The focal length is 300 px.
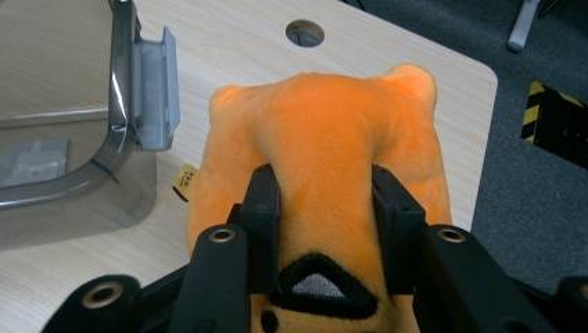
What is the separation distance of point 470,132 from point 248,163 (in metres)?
0.331

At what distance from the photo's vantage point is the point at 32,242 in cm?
22.7

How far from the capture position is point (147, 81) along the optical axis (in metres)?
0.199

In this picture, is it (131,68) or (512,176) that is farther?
(512,176)

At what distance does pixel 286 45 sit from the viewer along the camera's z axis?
1.206 ft

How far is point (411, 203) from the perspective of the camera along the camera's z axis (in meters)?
0.076

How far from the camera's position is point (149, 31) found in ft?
1.146

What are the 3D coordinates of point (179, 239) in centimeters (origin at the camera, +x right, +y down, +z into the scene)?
(-9.7, 6.3, 25.7)

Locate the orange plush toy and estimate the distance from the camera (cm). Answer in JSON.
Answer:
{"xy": [326, 139], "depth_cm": 8.6}

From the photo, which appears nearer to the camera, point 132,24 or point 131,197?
point 132,24

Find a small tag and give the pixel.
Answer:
[183, 182]

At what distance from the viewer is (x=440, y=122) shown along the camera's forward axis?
348mm

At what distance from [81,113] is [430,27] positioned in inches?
59.80

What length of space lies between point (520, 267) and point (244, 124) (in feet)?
3.872

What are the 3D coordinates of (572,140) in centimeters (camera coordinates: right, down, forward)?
(111.1, -10.1, 119.4)

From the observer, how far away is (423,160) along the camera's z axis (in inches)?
4.46

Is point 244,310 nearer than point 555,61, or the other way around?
point 244,310

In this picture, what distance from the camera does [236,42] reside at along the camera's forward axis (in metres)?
0.359

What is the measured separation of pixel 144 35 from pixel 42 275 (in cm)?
26.3
